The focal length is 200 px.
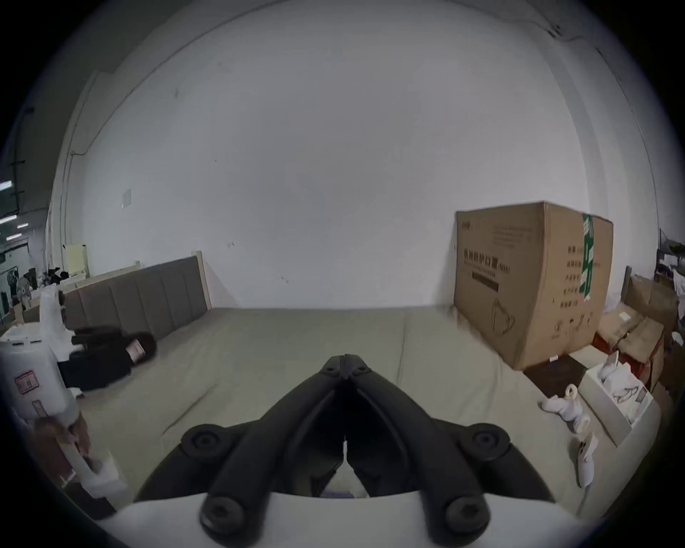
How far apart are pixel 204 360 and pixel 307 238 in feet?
2.434

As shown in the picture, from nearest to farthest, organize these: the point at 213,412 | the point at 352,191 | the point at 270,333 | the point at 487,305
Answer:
the point at 213,412, the point at 487,305, the point at 270,333, the point at 352,191

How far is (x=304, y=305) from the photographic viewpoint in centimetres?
111.1

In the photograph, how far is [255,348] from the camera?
27.68 inches

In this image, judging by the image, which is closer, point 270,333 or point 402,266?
point 270,333

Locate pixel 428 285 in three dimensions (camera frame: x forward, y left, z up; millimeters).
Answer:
(1011, -457, -57)

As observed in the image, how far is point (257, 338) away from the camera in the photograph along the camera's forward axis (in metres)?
0.782

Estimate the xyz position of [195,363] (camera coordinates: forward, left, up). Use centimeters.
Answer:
(56.5, 53.3, -32.5)

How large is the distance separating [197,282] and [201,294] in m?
0.084

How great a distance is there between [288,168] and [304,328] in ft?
2.647

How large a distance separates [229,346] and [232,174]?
3.102ft

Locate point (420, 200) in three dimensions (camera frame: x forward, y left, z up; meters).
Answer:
(0.923, -0.392, 0.371)

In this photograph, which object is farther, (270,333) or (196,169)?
(196,169)

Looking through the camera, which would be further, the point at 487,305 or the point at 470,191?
the point at 470,191

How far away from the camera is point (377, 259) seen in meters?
1.013

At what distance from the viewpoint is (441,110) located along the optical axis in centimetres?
77.9

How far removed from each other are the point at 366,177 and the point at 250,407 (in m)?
1.032

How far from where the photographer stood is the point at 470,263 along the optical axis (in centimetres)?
81.3

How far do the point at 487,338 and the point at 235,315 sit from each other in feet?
4.027

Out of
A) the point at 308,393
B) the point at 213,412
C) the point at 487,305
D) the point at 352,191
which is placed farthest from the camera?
the point at 352,191

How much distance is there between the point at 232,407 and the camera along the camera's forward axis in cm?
39.9

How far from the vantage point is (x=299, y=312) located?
1.047 meters

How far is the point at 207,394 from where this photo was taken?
429 millimetres
